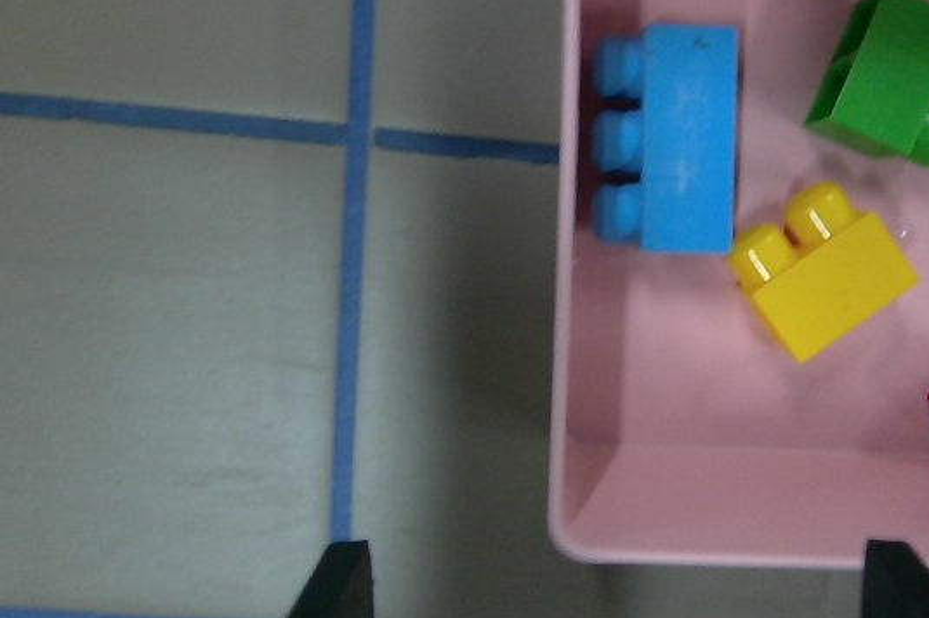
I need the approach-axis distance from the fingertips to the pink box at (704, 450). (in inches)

Still 8.0 in.

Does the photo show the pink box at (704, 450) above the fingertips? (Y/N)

Y.

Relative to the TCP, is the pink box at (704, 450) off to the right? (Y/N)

Y

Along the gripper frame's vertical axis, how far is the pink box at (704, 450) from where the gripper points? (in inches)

Go 2.0 in down.

